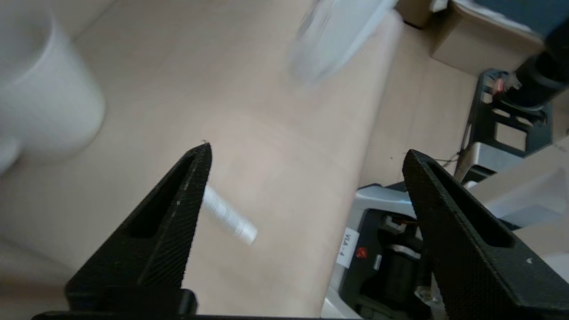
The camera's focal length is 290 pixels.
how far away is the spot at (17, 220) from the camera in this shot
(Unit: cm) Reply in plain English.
The distance between the lens and the spot at (17, 220) is 24.0 cm.

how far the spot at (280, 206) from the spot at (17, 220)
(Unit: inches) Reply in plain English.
The vector from the spot at (280, 206) to the spot at (17, 220) has a length of 8.8 in.

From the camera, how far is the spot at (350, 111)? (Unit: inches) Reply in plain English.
The estimated depth of the spot at (350, 111) from the camera is 13.5 in.

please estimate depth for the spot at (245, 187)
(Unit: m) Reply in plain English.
The distance between the lens and the spot at (245, 187) is 0.280 m.

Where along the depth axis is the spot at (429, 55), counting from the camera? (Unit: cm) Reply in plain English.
The range from the camera to the spot at (429, 55) is 152.5 cm.

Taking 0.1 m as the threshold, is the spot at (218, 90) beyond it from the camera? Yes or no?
Yes

